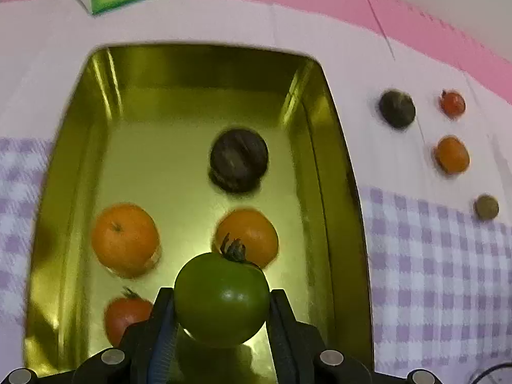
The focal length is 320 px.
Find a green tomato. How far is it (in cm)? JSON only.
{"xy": [222, 305], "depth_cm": 10.3}
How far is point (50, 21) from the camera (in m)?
0.28
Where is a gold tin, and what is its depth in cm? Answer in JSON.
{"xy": [342, 196], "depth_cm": 18.6}
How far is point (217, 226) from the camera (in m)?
0.18
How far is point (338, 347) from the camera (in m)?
0.17
